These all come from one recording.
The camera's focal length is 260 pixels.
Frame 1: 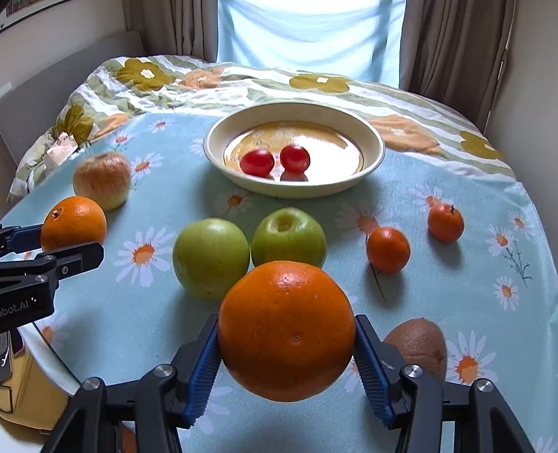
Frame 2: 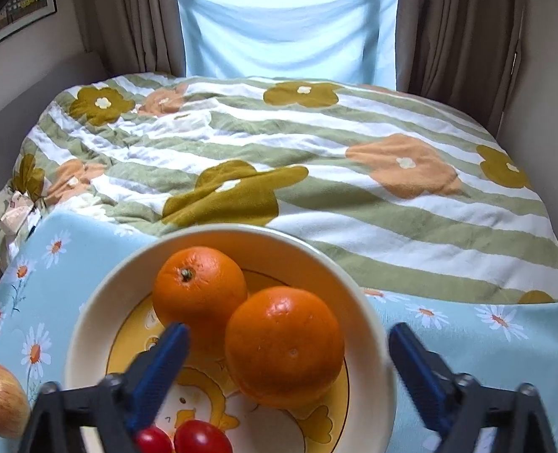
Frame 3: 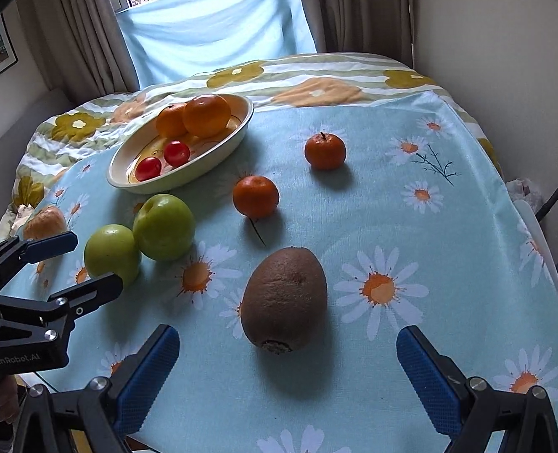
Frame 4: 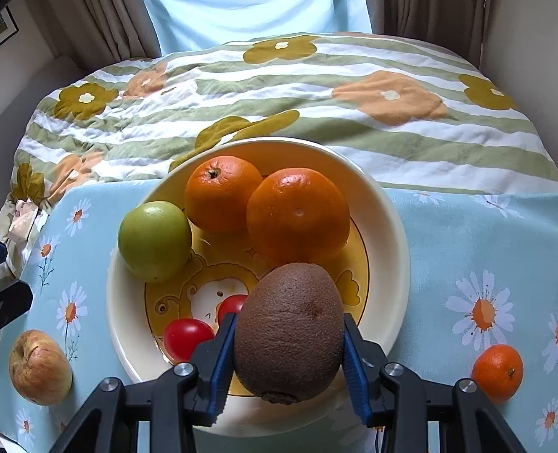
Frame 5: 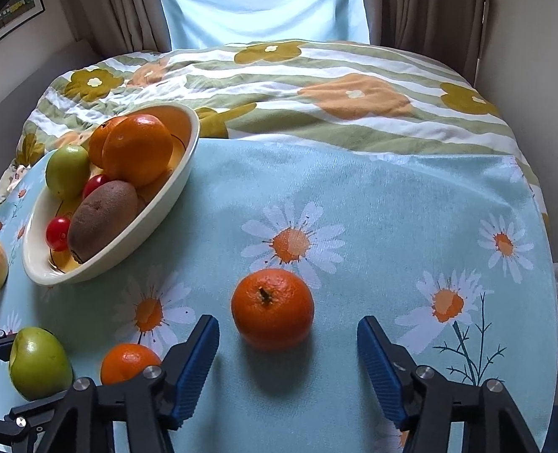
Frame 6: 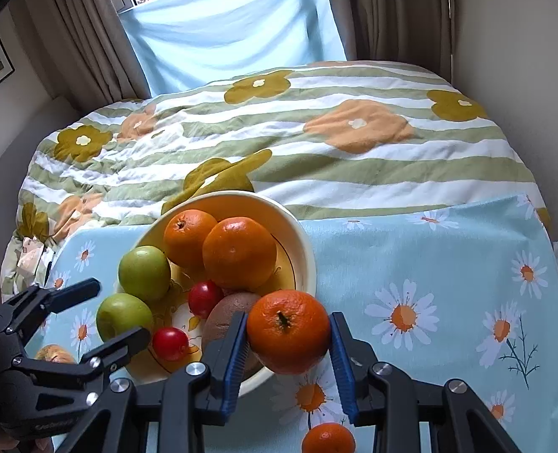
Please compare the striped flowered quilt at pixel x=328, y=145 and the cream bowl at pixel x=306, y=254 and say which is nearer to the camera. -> the cream bowl
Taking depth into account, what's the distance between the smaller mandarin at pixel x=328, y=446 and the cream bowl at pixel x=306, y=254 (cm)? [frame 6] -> 14.0 centimeters
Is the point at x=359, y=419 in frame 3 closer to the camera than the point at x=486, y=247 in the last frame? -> yes
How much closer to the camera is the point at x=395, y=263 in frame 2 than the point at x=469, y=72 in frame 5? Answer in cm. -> 38.4 centimeters
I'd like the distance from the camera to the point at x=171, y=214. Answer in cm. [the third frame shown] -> 17.7 centimeters
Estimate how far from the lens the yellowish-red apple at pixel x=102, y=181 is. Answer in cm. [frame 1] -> 21.2 centimeters
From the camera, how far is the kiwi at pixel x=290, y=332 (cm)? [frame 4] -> 8.8 centimeters
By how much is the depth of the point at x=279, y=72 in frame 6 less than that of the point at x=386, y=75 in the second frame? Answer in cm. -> 16.3 centimeters
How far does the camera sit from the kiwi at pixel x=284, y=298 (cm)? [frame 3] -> 12.9 centimeters
